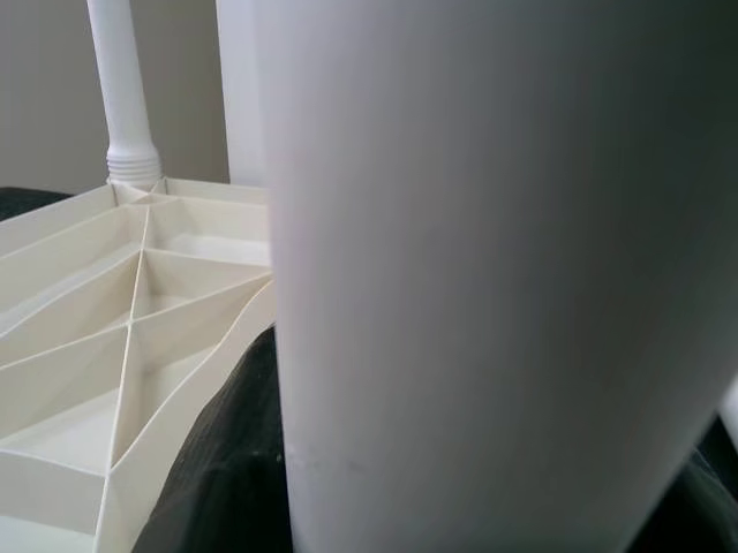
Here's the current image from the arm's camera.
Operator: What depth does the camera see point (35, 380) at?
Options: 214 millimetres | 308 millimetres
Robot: 214 millimetres
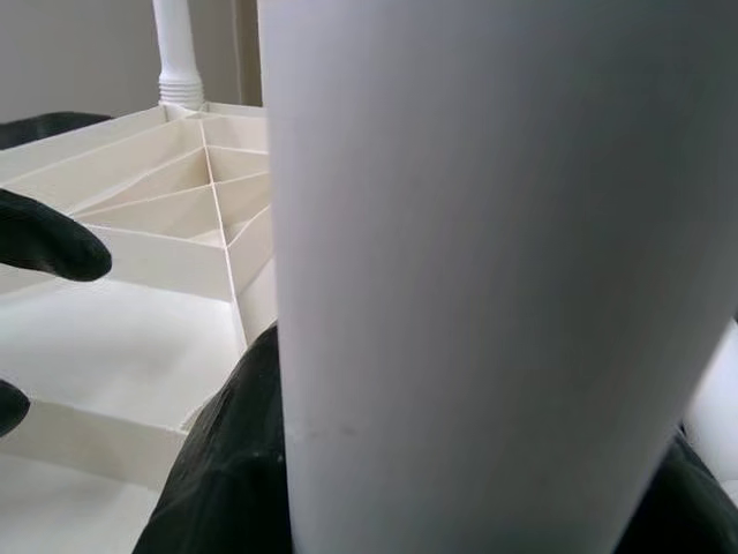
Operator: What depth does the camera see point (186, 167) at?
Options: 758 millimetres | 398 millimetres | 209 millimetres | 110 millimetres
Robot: 398 millimetres
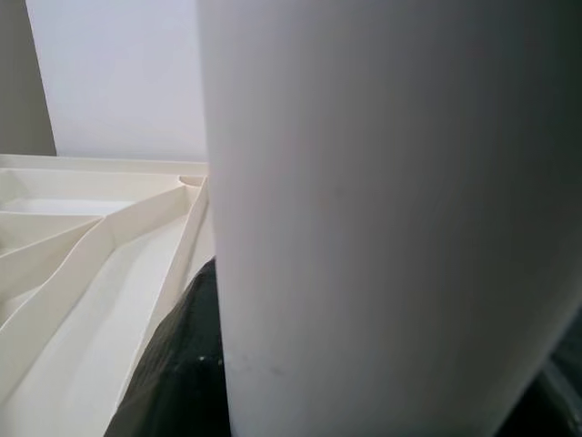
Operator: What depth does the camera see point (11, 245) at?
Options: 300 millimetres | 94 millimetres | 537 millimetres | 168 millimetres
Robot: 300 millimetres
